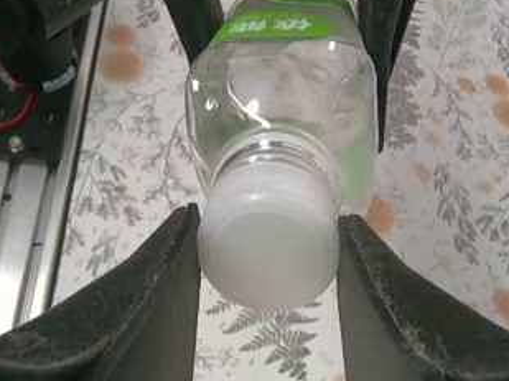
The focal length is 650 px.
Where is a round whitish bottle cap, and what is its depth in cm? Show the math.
Position in the image: (269, 221)
Edges: (268, 162), (268, 310)
Size in the image = 310 - 162 = 148 px
Real size: about 3.4 cm
Distance from the camera = focal length * real size / size in the image = 650 * 3.4 / 148 = 14.9 cm
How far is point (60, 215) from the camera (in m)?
0.52
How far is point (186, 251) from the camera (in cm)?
12.5
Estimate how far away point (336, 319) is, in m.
0.51
